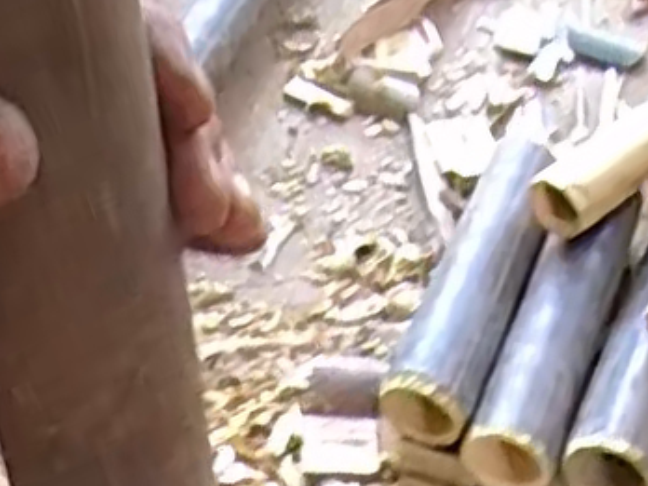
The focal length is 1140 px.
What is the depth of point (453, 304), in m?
0.742
